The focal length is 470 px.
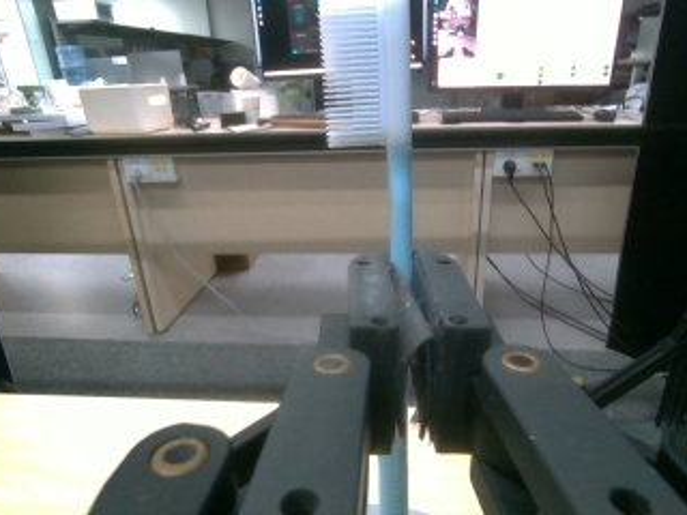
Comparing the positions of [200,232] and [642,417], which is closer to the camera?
[642,417]

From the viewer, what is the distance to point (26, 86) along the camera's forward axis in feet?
5.607

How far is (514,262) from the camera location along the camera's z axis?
7.078 ft

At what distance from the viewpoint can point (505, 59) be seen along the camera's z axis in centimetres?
154.2

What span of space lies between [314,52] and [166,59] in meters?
2.827

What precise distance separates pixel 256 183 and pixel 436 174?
0.569 meters

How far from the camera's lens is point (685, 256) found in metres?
1.095

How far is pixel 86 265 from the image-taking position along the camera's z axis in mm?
2425

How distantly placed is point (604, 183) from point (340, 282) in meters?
1.120

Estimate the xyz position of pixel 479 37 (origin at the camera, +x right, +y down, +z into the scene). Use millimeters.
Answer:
(451, -726, 1521)

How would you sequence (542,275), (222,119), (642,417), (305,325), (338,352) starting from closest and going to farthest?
1. (338,352)
2. (642,417)
3. (222,119)
4. (305,325)
5. (542,275)

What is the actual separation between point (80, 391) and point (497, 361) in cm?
169.6

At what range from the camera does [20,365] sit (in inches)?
64.18

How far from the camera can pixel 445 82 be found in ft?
5.231

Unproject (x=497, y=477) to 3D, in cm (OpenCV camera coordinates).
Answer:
(2.4, 3.5, 7.2)

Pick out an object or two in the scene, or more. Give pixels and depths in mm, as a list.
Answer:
- toothbrush (374,86): 90 mm

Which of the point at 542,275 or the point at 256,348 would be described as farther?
the point at 542,275

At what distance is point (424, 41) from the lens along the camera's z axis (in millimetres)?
1561
